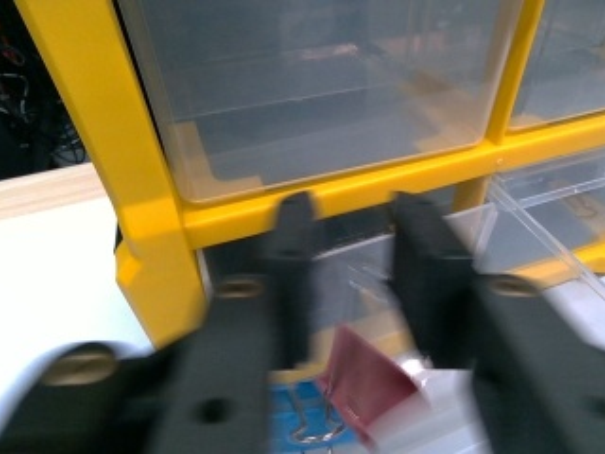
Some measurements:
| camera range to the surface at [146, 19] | 0.10 meters. |
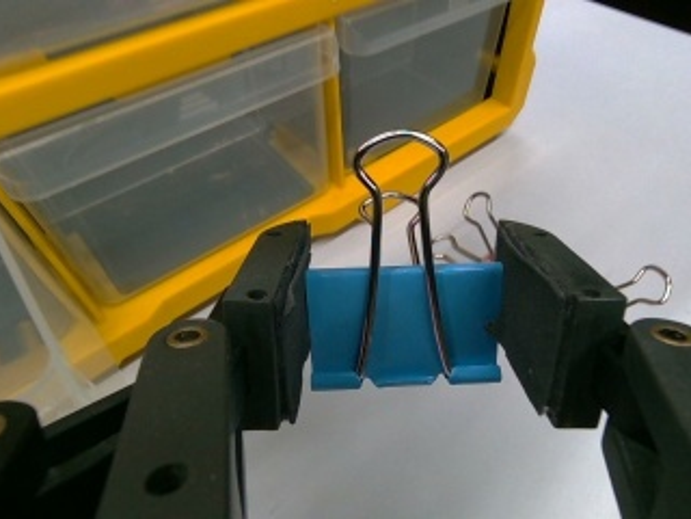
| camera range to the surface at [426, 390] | 0.19 meters. |
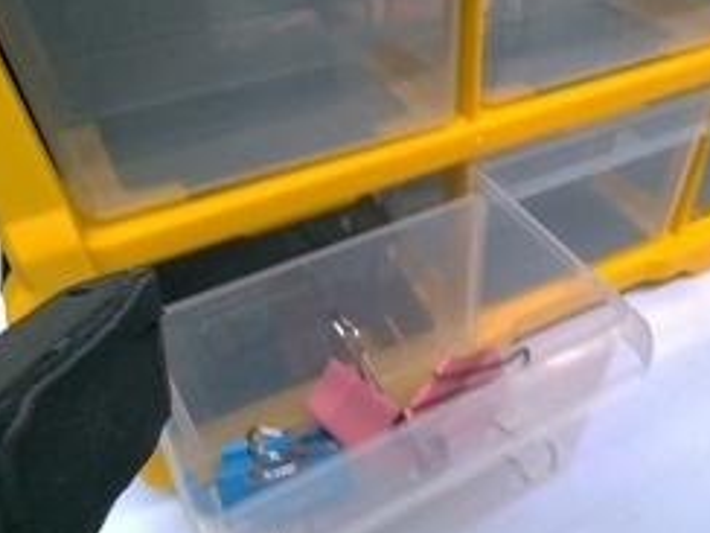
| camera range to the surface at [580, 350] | 0.15 meters. |
